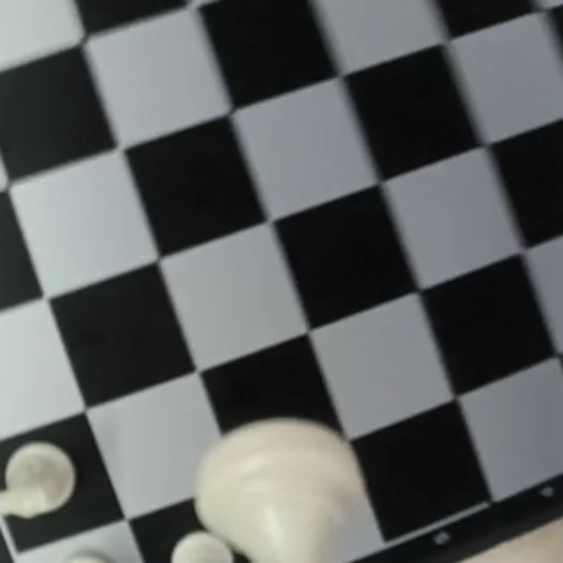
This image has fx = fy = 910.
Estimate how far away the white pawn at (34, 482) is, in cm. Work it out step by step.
True size ≈ 1.8 cm
Edge pixels: (5, 471), (70, 496)
Size in the image = √((70 − 5)² + (496 − 471)²) = 70 px
Distance = focal length × true size / size in the image = 910 × 1.8 / 70 = 23.4 cm
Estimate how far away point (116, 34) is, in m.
0.24
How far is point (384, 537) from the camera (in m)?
0.24
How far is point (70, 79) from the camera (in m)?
0.24
